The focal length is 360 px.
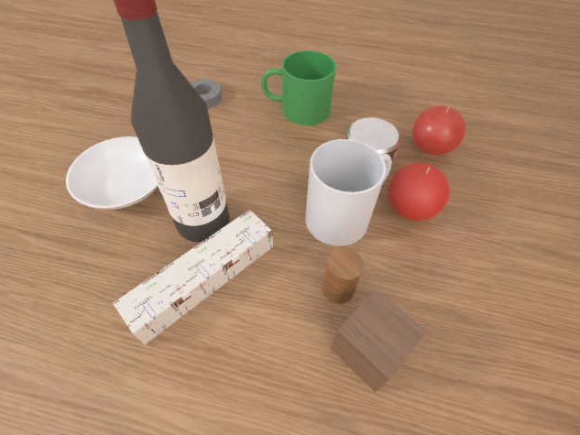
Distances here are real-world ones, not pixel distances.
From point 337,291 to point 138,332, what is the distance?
0.222 meters

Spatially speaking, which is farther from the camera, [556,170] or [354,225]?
[556,170]

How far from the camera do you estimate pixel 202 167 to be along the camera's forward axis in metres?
0.389

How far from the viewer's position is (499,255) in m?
0.487

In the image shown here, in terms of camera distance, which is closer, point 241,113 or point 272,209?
point 272,209

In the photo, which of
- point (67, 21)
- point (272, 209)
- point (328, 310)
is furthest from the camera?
point (67, 21)

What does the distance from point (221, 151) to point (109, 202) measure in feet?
0.613

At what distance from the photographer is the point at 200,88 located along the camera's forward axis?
2.219ft

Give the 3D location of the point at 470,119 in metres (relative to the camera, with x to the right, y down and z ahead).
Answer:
(0.327, -0.178, 0.653)

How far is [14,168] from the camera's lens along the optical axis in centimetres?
56.6

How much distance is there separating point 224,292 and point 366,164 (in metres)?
0.244

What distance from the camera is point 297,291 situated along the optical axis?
0.452 meters

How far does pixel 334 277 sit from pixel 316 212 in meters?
0.096

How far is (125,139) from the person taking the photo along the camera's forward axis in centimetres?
56.2

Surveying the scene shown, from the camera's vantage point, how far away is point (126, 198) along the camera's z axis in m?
0.530

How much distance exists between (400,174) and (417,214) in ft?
0.191

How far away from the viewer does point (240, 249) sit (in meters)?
0.439

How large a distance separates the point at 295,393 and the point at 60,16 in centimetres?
97.6

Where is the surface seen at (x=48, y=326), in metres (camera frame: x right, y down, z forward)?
(-0.283, 0.127, 0.422)

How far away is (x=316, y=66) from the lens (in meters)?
0.634

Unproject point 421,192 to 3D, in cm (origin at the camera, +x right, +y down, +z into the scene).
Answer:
(16.8, -3.2, 46.4)

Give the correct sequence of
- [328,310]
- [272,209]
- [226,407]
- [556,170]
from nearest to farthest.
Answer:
[226,407] < [328,310] < [272,209] < [556,170]
